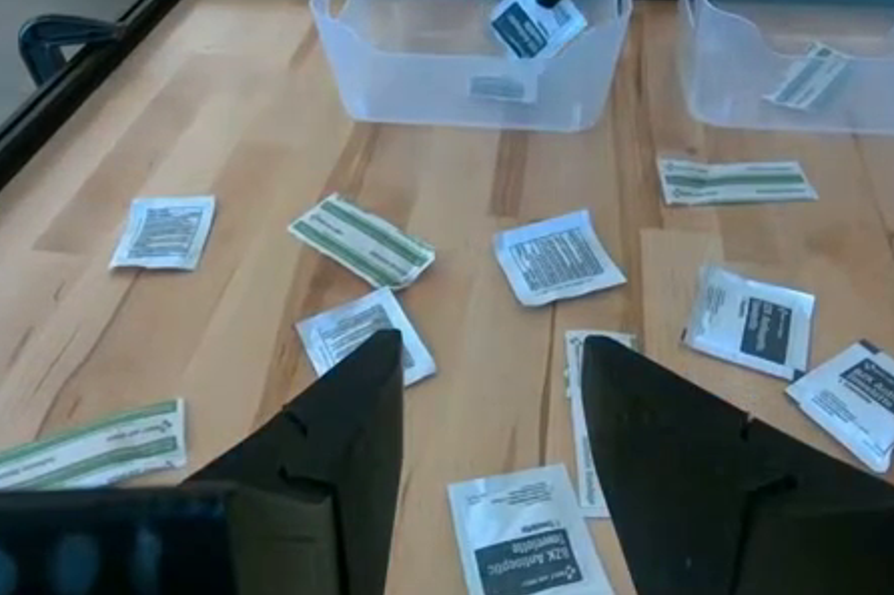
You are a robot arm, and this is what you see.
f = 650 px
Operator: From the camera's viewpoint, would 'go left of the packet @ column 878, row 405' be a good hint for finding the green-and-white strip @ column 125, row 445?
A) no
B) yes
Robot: B
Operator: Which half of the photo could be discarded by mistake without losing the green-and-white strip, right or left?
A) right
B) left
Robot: A
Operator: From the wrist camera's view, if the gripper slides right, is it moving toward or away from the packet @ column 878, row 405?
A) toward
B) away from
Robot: A
